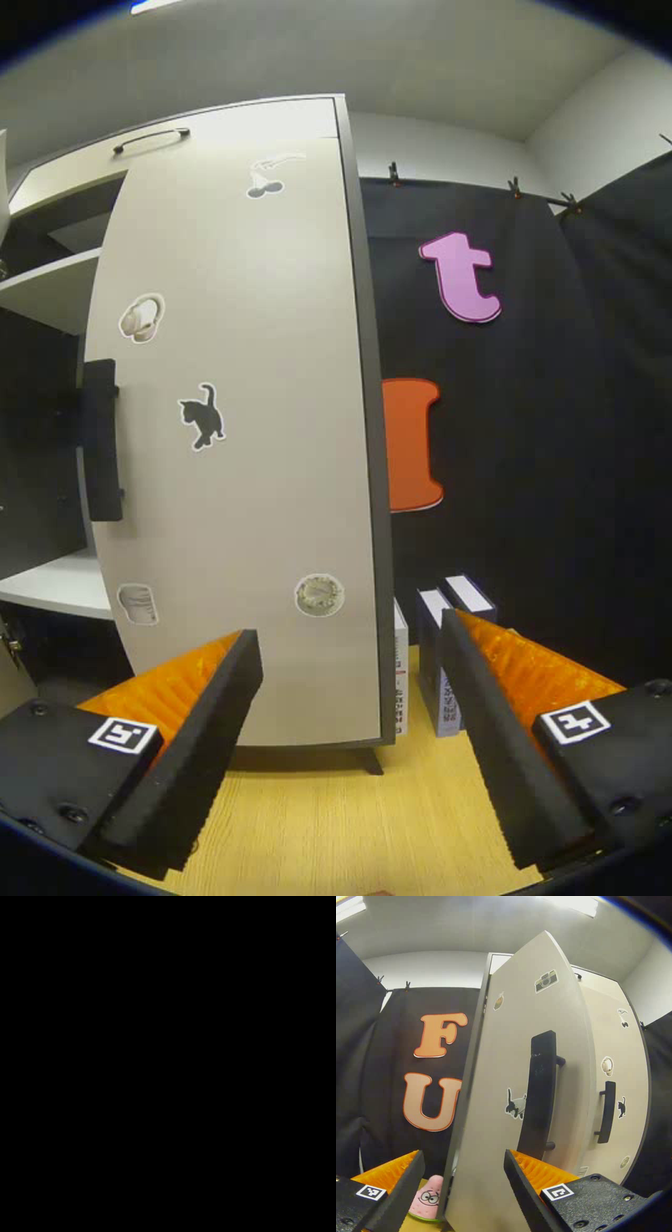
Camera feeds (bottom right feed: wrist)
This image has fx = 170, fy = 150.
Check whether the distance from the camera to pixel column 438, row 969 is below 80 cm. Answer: nope
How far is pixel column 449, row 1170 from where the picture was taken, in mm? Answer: 252 mm.
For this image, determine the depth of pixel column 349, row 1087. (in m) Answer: The depth is 0.523 m.
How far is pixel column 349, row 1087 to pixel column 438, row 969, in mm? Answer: They're about 1566 mm apart.
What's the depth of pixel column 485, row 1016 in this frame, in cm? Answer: Depth: 36.1 cm.
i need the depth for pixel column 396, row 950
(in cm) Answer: Maybe 149.4 cm.
